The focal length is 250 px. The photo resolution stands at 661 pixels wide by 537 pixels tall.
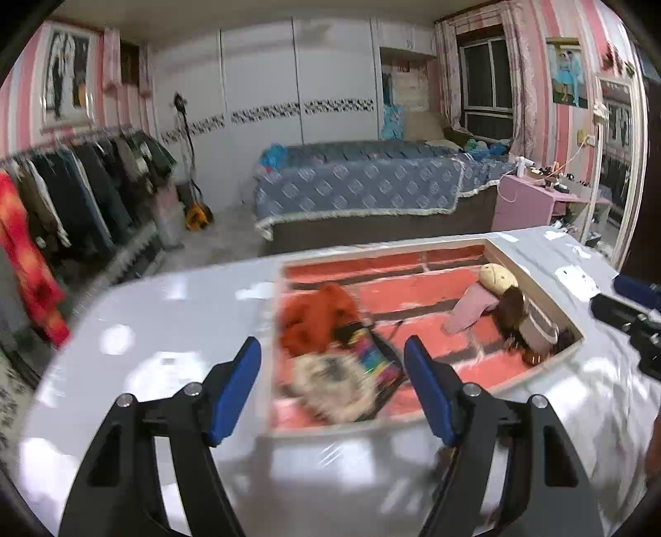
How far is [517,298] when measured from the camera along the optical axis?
21.5 centimetres

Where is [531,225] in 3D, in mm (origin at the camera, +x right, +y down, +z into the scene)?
(1359, -311, 1311)

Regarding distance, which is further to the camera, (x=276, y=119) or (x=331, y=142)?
(x=331, y=142)

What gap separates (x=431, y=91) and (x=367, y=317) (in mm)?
3959

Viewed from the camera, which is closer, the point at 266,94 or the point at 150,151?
the point at 150,151

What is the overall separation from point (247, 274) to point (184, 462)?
35.3 cm

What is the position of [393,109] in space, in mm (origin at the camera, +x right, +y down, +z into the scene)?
(858, -2228, 2916)

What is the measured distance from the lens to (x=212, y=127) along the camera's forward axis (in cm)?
262.9

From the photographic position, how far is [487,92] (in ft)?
6.938

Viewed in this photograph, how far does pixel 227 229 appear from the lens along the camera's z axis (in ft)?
8.535

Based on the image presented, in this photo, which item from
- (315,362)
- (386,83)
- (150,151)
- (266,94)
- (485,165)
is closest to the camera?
(315,362)

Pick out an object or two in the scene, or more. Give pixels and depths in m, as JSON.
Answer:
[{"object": "orange bow", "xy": [318, 318], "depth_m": 0.218}, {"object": "rainbow-striped headband", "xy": [378, 359], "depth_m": 0.201}, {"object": "pale fluffy scrunchie", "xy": [331, 383], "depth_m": 0.185}]

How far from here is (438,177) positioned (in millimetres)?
1421

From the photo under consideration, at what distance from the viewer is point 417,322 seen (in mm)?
269

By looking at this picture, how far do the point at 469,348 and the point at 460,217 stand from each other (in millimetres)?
1647

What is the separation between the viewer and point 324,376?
0.616 ft

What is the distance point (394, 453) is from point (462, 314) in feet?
0.562

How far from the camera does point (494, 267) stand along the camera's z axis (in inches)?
10.61
